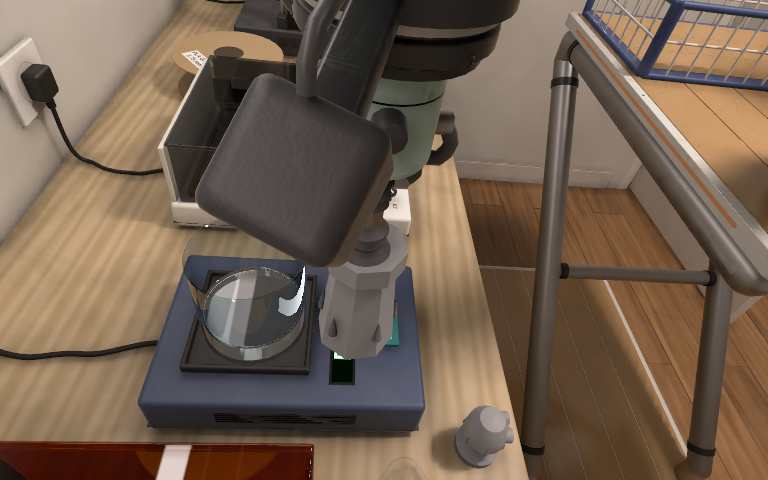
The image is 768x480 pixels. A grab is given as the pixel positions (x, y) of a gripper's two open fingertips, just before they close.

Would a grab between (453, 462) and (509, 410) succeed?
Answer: Yes

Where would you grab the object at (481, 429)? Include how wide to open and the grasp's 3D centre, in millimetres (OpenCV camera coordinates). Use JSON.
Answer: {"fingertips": [[454, 406], [518, 465]], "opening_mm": 76, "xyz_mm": [97, 187, 444]}

